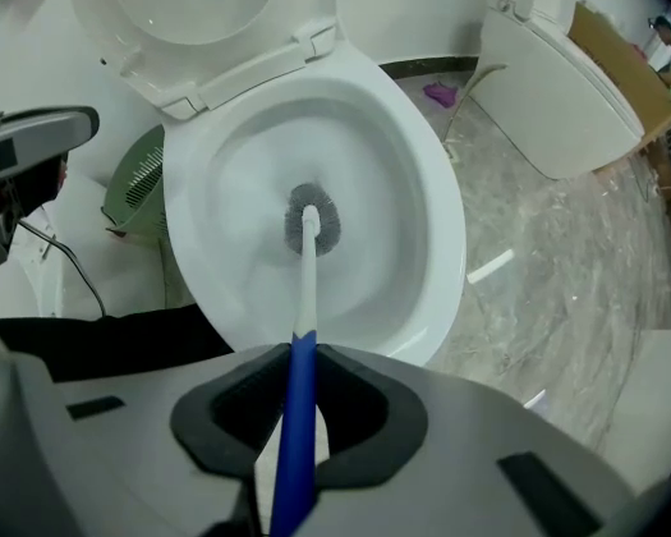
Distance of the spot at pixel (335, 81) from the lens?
Approx. 0.216 metres.
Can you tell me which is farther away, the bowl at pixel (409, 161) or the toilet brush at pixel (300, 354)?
The bowl.
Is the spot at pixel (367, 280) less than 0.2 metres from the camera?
No.
